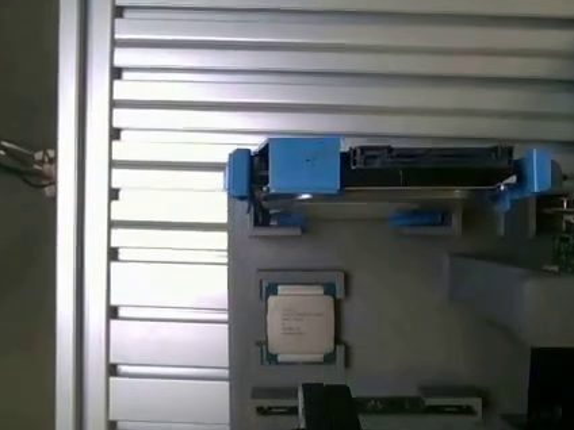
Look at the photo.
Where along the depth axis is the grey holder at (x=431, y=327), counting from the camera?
About 0.345m
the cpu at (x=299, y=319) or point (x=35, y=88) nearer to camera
The cpu at (x=299, y=319)
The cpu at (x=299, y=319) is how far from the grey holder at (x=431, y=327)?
About 0.087m
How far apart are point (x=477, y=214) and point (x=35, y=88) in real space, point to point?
About 1.088m
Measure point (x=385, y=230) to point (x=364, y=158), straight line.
About 0.153m
